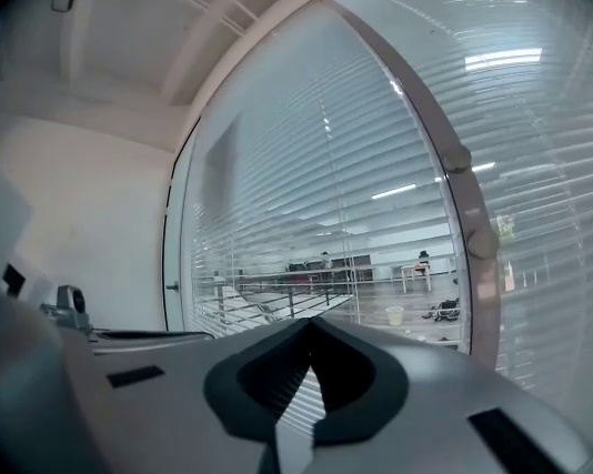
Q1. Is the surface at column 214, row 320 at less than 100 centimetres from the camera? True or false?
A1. True

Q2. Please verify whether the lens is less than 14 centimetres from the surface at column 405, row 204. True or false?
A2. False

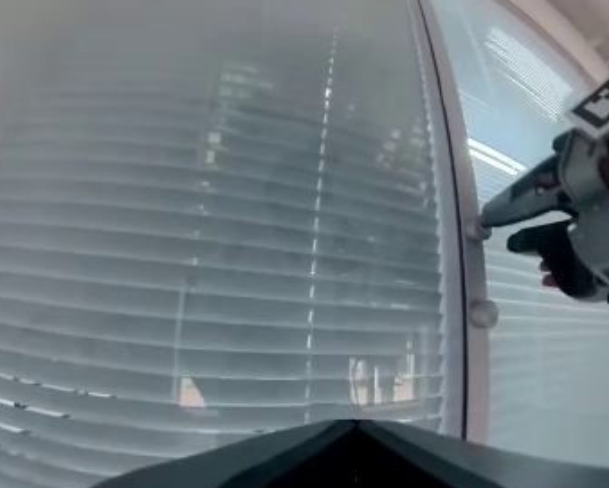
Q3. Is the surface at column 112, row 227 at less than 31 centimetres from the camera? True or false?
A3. True

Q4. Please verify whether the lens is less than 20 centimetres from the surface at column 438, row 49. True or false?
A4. False

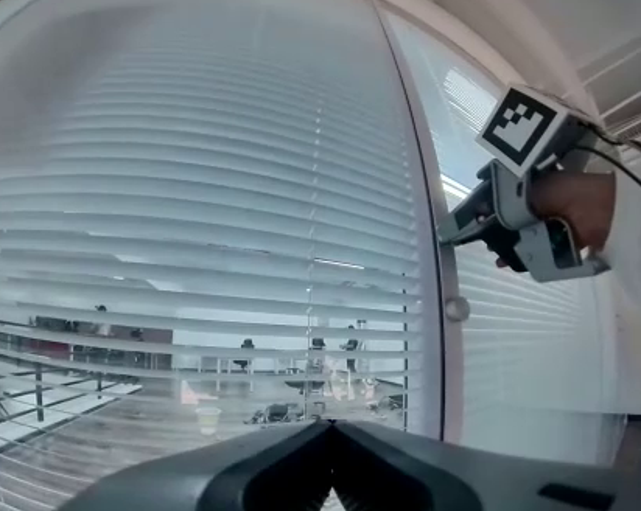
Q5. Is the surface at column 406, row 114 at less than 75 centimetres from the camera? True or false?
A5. True

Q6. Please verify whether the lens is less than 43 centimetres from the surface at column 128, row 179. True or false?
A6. True

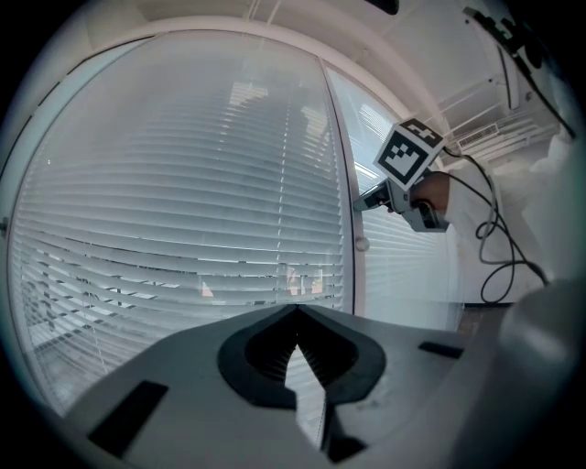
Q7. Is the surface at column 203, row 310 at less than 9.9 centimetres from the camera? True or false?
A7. False

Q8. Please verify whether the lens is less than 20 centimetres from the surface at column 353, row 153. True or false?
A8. False

